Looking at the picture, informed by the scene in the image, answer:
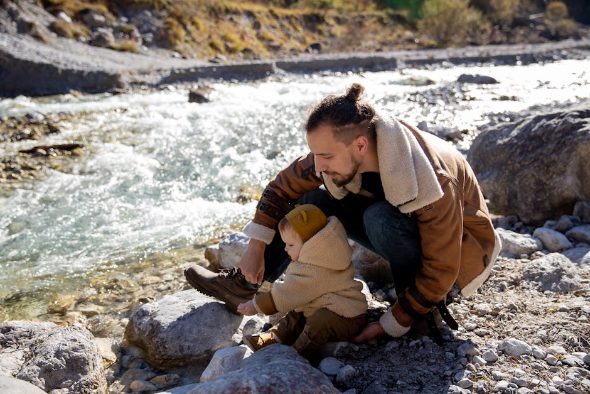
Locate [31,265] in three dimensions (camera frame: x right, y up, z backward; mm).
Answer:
(-2246, -582, -4258)

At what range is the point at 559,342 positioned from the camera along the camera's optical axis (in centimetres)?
234

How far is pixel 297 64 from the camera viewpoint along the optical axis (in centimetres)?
1708

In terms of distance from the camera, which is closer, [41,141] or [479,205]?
[479,205]

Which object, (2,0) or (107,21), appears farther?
(107,21)

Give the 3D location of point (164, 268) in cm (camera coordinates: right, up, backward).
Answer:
(-107, -59, -410)

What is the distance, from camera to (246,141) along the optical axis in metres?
8.16

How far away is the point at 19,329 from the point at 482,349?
2.34m

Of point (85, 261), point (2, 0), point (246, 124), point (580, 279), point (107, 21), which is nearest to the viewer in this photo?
point (580, 279)

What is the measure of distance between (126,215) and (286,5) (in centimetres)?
3090

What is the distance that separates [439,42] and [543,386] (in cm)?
2898

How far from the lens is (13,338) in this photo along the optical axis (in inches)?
101

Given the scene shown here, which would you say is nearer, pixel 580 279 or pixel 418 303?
pixel 418 303

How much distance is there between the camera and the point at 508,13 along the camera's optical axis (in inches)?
1428

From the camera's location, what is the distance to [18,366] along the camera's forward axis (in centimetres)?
238

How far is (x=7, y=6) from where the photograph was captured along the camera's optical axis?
51.9ft

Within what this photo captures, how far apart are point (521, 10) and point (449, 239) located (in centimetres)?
4477

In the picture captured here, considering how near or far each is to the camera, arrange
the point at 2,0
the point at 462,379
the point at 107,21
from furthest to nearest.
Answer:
the point at 107,21, the point at 2,0, the point at 462,379

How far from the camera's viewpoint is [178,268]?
4.10 m

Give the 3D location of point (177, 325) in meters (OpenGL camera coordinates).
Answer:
(-0.67, -0.73, -2.85)

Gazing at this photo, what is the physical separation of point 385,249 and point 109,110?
933 cm

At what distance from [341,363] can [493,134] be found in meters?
3.02

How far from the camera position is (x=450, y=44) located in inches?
1109
